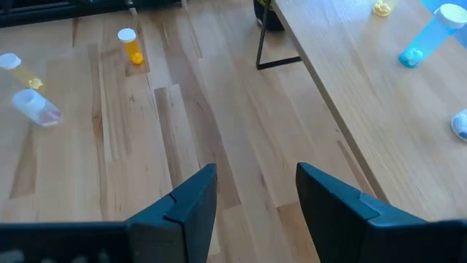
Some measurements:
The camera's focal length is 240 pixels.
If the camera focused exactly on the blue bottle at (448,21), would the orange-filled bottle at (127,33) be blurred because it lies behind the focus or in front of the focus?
behind the focus

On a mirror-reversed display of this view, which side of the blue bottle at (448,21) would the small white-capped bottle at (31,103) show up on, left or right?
right

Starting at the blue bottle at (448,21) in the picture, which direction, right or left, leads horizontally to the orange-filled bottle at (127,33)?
left

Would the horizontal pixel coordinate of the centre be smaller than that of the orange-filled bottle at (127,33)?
no

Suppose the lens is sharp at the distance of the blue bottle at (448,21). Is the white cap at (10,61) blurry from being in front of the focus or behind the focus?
behind the focus

